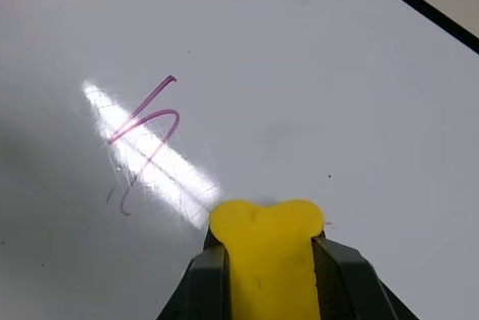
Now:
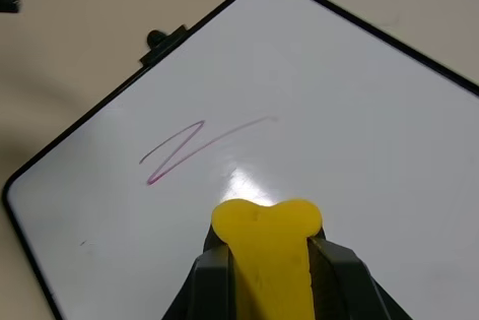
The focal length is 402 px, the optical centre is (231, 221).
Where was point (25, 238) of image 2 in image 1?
out of view
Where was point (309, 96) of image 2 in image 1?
out of view
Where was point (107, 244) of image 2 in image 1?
out of view
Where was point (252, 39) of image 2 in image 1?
out of view
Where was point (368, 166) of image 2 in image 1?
[185, 4]
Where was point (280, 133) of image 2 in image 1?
out of view
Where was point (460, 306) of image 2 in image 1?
[287, 148]
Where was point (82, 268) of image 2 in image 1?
out of view
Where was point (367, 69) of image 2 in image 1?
out of view
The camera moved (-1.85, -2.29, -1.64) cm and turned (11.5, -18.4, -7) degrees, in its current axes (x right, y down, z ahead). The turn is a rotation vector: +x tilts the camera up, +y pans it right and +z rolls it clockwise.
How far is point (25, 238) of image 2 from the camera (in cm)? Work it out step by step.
In image 1: out of view, so can't triangulate
Estimated depth ~ 19.9 cm
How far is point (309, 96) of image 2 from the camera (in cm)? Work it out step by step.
In image 1: out of view, so can't triangulate
Estimated depth ~ 18.5 cm
